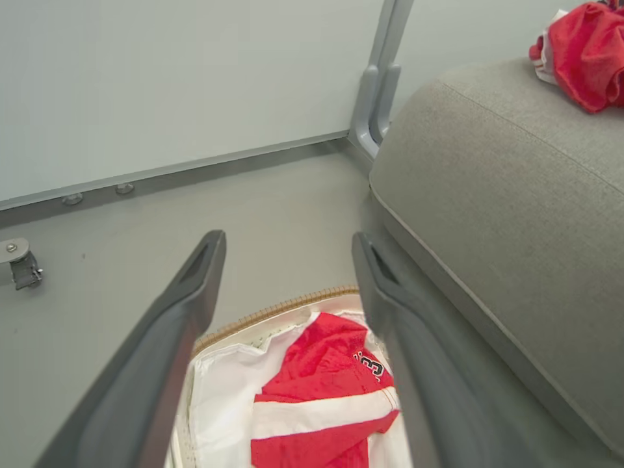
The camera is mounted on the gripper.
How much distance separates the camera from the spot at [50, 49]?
About 42.8 centimeters.
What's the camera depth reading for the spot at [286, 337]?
It's 42.9 centimeters away.
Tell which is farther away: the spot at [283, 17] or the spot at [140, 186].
The spot at [140, 186] sits farther back.
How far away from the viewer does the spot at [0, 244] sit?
Roughly 47.2 centimeters.
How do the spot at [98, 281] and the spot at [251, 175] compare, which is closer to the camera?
That would be the spot at [98, 281].
